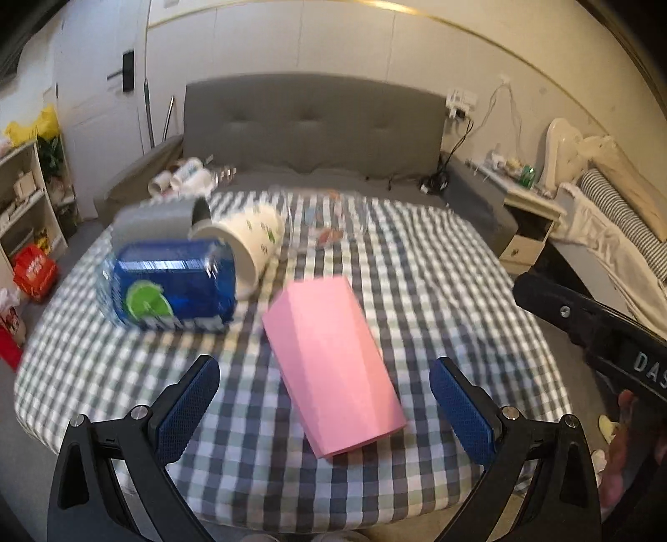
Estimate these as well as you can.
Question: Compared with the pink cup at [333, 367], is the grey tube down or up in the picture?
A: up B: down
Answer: A

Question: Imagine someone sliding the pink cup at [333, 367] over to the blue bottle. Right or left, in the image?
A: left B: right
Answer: A

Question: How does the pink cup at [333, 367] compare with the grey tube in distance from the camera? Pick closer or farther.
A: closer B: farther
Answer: A

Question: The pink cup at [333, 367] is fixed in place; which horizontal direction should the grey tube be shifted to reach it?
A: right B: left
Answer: A

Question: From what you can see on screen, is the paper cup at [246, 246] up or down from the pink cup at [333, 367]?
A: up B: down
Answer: A

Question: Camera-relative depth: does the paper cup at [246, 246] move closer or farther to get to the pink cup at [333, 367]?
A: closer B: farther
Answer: A

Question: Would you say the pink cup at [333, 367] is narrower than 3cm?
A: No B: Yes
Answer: A

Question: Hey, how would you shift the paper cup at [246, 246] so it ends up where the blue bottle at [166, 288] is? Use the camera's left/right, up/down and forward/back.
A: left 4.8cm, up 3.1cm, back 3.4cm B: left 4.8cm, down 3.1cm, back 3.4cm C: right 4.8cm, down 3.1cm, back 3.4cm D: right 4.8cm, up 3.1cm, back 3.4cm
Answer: B

